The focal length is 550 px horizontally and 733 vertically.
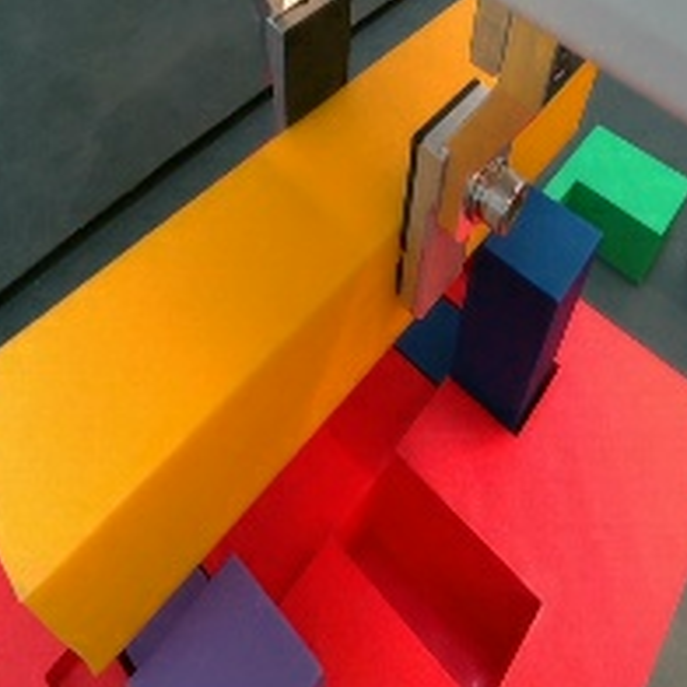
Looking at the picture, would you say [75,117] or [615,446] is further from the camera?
[75,117]

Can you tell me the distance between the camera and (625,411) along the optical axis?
21.3 cm

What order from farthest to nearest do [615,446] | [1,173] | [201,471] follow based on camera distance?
[1,173] > [615,446] > [201,471]

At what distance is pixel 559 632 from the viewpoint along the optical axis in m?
0.175

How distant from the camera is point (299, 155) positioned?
133mm

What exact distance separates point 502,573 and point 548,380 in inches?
2.67

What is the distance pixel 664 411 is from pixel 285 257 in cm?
17.0

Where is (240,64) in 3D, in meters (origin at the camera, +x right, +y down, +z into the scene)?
(-0.073, -0.147, 0.381)

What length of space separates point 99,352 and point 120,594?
3.4 cm

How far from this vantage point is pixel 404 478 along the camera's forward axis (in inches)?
8.14

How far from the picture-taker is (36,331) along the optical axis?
10.3 centimetres

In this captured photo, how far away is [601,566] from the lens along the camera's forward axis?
0.185m

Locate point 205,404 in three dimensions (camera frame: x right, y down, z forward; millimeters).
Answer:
(-25, 8, 97)

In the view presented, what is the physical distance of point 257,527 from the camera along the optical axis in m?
0.201

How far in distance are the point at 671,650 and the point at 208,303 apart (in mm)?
221

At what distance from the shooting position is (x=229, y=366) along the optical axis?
0.335ft

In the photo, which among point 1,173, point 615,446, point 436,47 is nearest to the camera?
point 436,47

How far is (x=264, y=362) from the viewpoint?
10.4 cm

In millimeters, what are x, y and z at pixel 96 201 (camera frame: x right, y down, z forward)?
(-151, -65, 328)

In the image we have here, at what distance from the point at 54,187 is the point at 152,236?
0.792 feet

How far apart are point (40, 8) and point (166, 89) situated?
77mm

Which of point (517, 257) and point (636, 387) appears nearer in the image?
point (517, 257)
